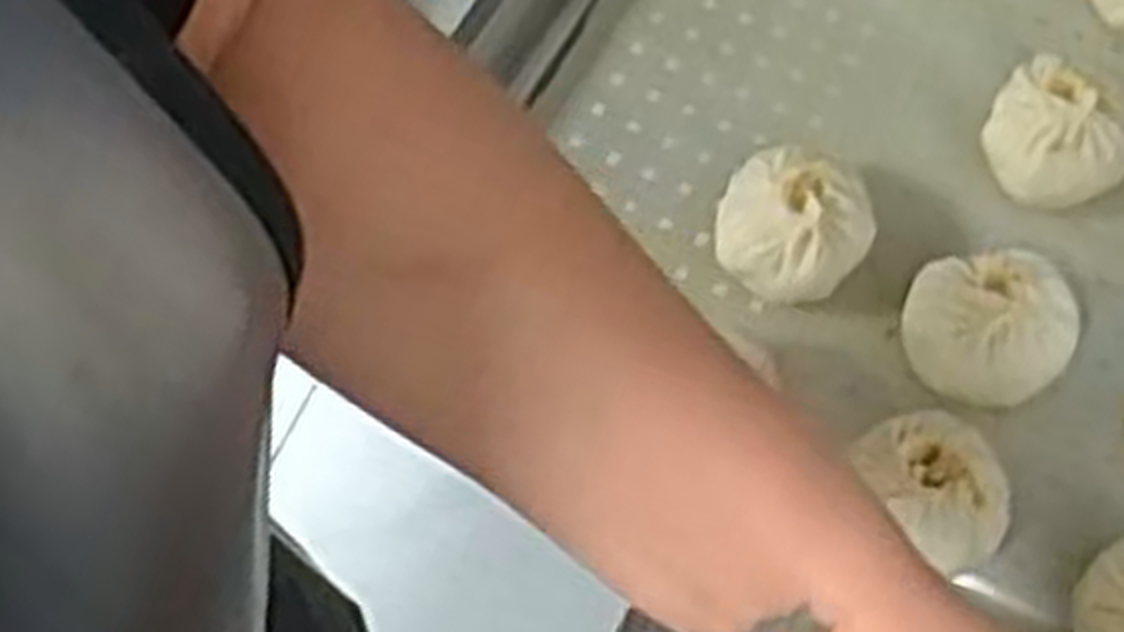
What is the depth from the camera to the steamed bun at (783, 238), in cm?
64.6
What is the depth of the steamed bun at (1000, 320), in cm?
62.7
